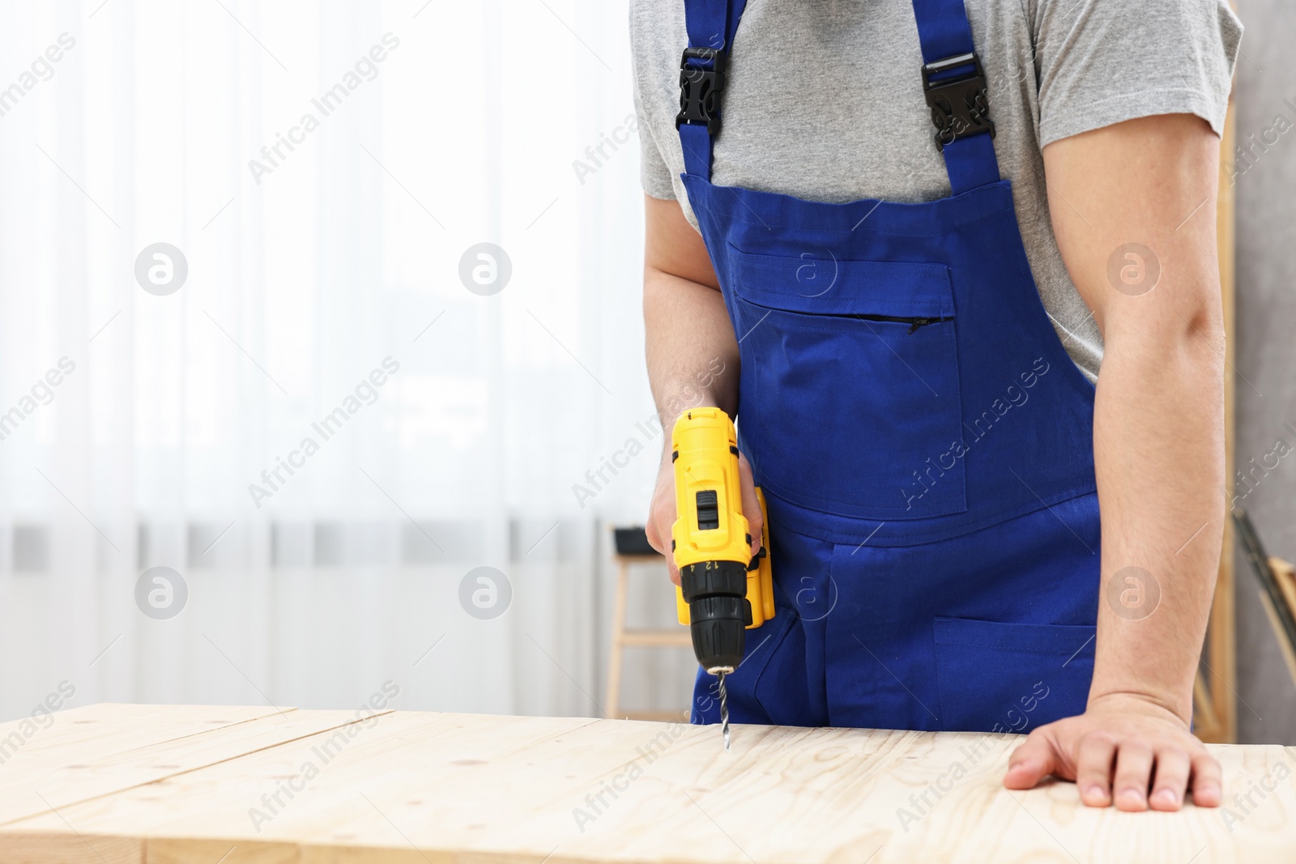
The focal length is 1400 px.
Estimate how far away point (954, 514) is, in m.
0.89
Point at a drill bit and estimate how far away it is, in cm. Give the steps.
Position in the image: (723, 710)
Edge pixels: (721, 673), (726, 751)
Size in pixels = √((726 − 721)² + (751 − 673)²) = 78 px
Actual size ≈ 4.6 cm
Distance = focal length × actual size / size in pixels = 1400 × 4.6 / 78 = 82.6 cm
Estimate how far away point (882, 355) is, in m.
0.90
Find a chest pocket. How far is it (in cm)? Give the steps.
Position in the image: (849, 382)
Edge pixels: (787, 258), (917, 517)
Size in pixels = √((917 − 787)² + (517 − 258)²) = 290 px
Actual size ≈ 18.8 cm
Distance = focal length × actual size / size in pixels = 1400 × 18.8 / 290 = 90.8 cm
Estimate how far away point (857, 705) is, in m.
0.91
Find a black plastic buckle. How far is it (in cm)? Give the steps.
Position in the image: (957, 100)
Edge pixels: (952, 57), (962, 138)
Size in pixels = √((962 − 952)² + (138 − 57)²) = 82 px
Actual size ≈ 4.9 cm
Distance = focal length × actual size / size in pixels = 1400 × 4.9 / 82 = 83.7 cm
